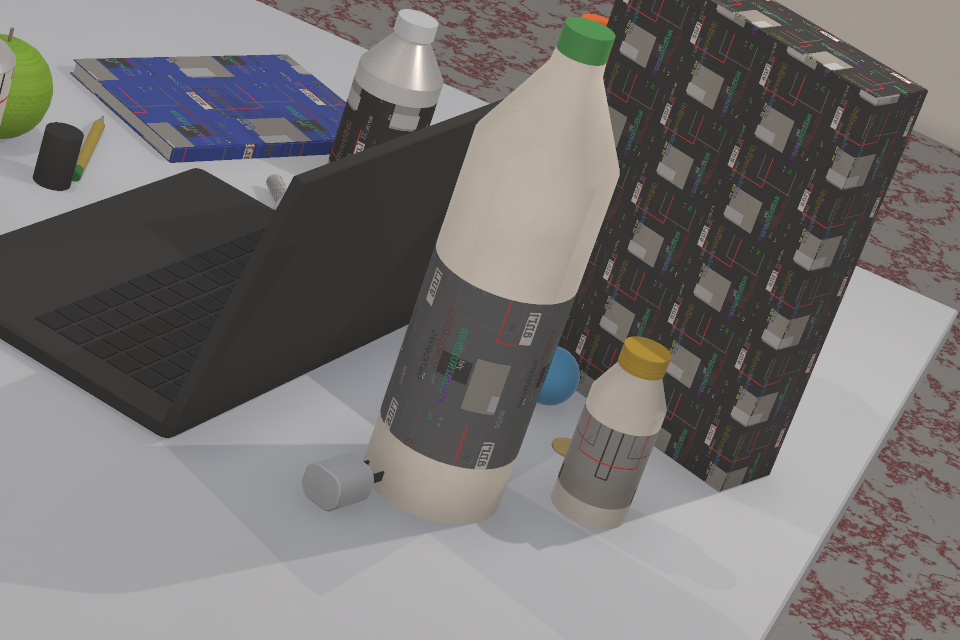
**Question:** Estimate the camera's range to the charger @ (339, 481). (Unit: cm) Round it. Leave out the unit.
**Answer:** 163

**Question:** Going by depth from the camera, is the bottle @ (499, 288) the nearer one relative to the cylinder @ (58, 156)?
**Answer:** Yes

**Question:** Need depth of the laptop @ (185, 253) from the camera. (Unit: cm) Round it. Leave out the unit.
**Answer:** 185

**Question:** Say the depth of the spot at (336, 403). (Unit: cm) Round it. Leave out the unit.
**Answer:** 176

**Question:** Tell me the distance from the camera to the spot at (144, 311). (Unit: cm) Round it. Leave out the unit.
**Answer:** 176

